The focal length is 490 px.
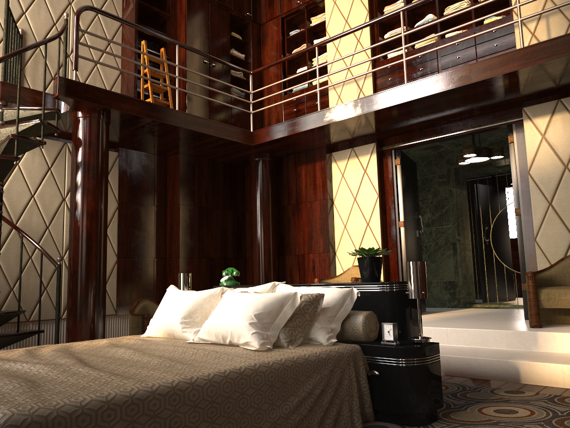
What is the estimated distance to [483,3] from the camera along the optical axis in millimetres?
3973

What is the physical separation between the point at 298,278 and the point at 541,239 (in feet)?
8.67

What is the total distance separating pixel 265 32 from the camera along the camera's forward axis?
265 inches

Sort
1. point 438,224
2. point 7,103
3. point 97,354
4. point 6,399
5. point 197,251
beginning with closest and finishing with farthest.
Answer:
point 6,399, point 97,354, point 7,103, point 197,251, point 438,224

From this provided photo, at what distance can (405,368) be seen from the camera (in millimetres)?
2278

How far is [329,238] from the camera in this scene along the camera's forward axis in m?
5.56

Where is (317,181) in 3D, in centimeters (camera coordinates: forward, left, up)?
(574, -38, 38)

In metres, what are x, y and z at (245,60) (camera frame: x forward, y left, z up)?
(6.61, 0.53, 2.05)

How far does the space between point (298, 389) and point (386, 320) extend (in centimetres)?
81

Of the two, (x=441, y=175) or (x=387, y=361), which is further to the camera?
(x=441, y=175)

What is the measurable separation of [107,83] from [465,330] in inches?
174

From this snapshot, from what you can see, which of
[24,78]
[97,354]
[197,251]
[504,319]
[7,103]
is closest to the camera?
[97,354]

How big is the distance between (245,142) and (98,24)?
208 cm

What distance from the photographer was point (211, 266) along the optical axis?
5960 millimetres

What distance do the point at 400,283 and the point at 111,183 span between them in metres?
3.76

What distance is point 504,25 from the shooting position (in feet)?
12.6

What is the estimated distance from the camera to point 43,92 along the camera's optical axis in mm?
3967

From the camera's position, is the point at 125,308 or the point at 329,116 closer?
the point at 329,116

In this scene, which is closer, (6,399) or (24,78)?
(6,399)

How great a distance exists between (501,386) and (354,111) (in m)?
2.70

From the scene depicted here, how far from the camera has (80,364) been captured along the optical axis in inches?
72.0

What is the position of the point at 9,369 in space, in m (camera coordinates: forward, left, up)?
(1.87, 1.04, -0.59)

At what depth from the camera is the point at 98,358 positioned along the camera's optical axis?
6.87 feet
